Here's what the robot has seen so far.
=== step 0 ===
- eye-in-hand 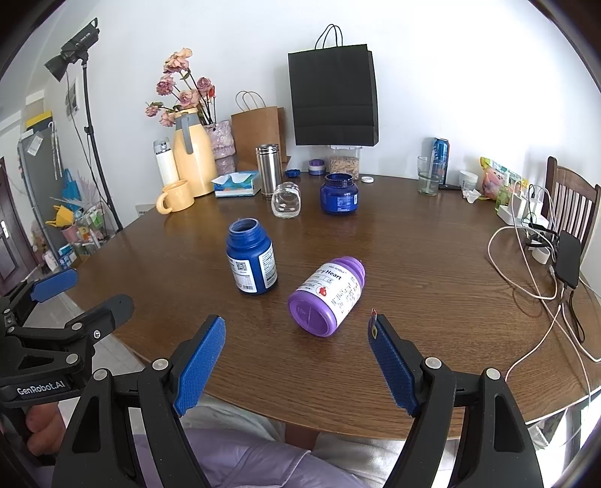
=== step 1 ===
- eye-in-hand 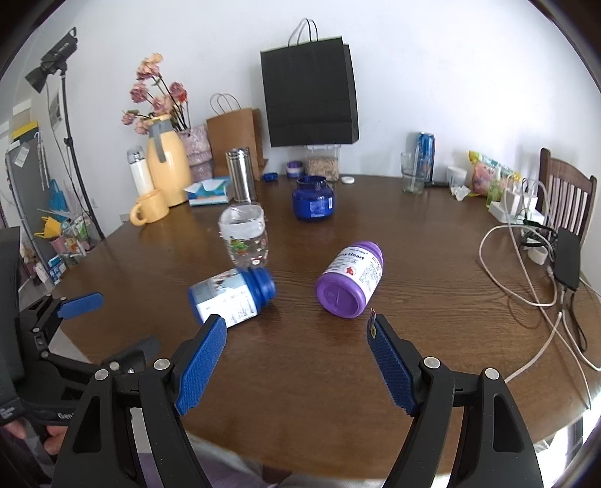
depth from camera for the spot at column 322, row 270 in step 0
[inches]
10
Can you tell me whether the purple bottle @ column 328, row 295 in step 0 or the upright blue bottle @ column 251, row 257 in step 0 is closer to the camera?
purple bottle
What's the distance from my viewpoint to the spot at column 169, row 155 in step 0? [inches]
24
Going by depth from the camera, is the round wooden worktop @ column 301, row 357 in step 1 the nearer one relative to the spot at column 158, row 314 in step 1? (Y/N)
Y
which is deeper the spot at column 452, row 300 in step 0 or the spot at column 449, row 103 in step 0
spot at column 449, row 103 in step 0
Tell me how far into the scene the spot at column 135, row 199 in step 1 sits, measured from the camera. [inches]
43
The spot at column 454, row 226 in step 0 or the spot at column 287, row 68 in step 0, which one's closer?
spot at column 454, row 226 in step 0
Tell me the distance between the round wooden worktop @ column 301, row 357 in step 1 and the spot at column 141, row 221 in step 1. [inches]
24
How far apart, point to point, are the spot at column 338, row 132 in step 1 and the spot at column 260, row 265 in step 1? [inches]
17
